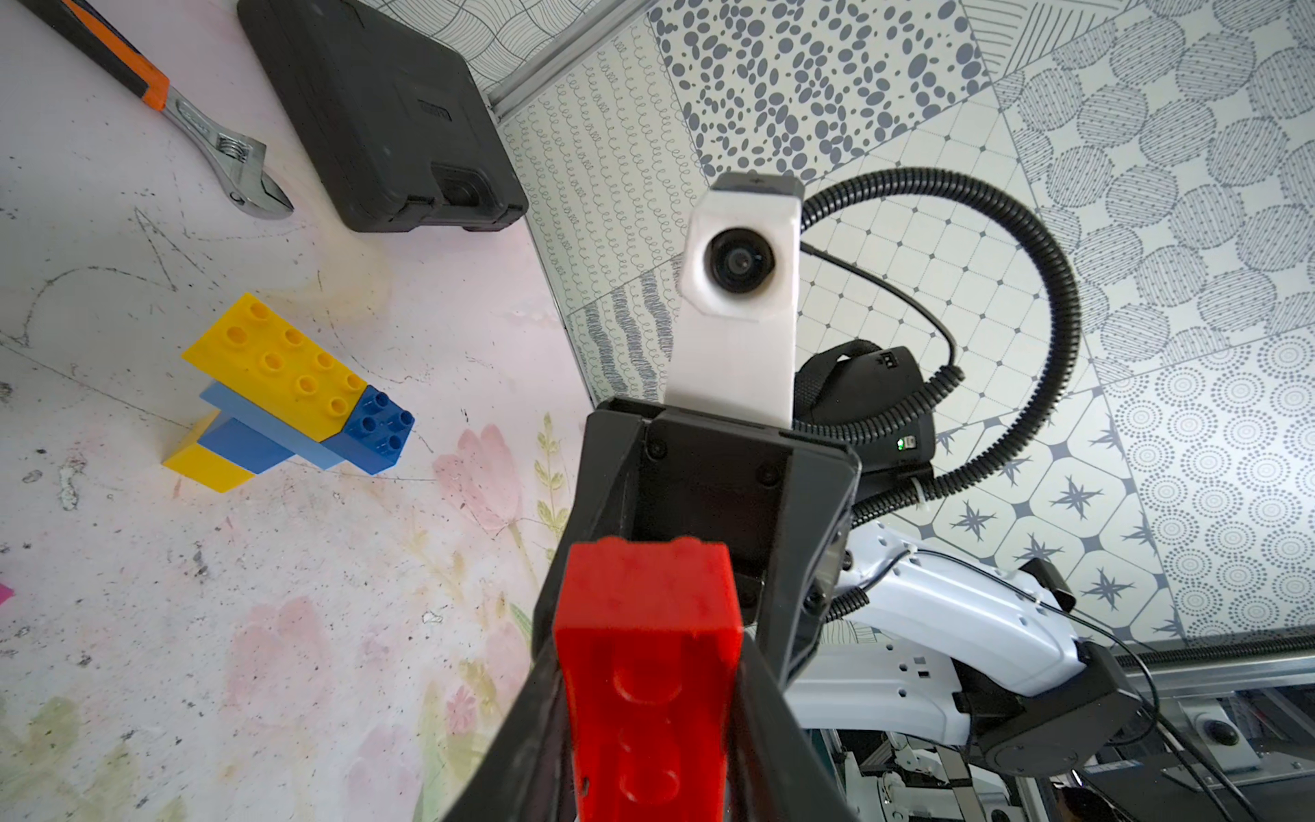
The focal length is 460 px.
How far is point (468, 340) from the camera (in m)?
0.50
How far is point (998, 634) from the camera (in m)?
0.31
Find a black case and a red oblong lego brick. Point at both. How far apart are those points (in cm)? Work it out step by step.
Black case: at (377, 90), depth: about 40.1 cm
Red oblong lego brick: at (646, 626), depth: about 7.5 cm
Offset across the image: about 37.1 cm
Depth offset = 40.1 - 7.5 = 32.6 cm
Total distance = sqrt(offset across the image^2 + depth offset^2) = sqrt(37.1^2 + 32.6^2) = 49.4 cm
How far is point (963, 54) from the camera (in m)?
0.54
